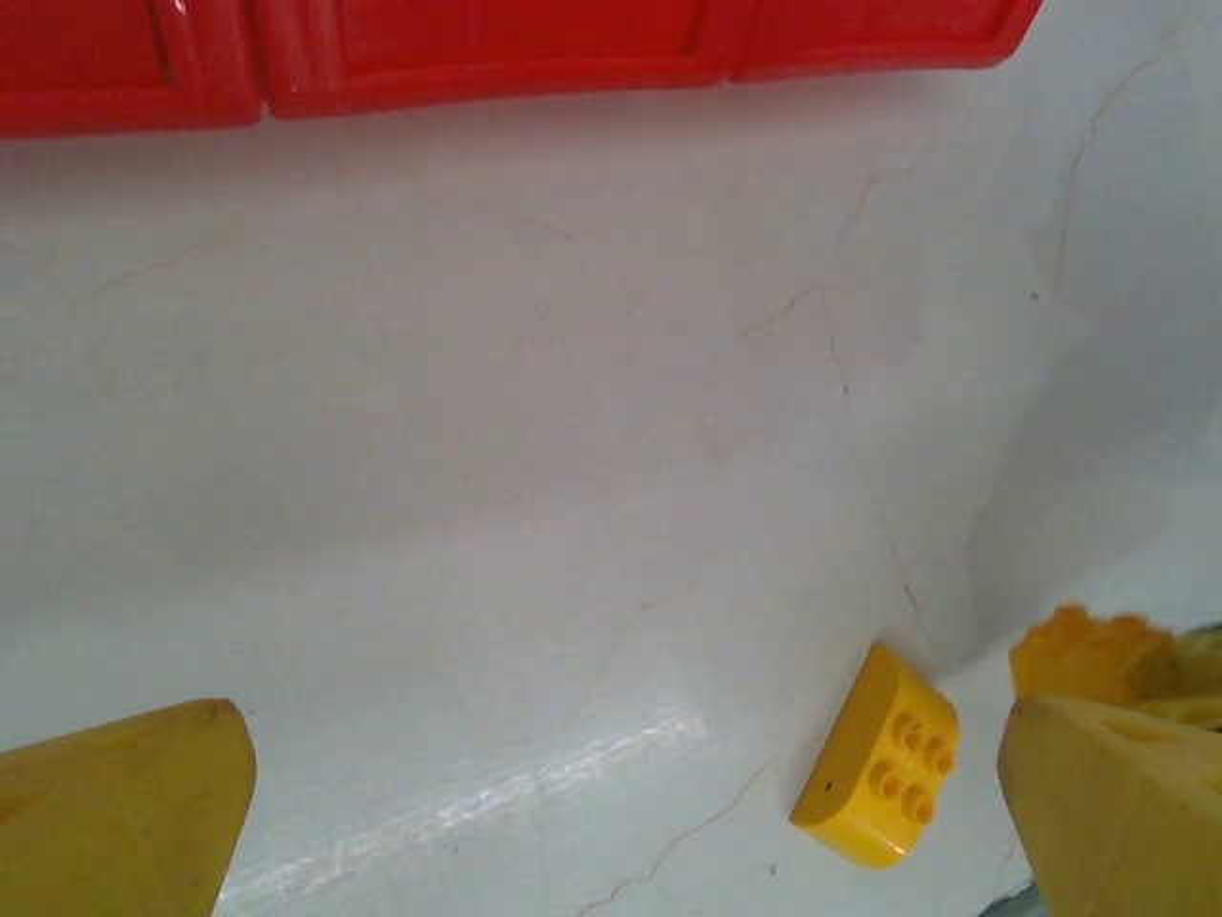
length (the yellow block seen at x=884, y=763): 2.3 inches
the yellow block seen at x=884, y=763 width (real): 1.4 inches
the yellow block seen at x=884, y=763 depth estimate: 8.8 inches
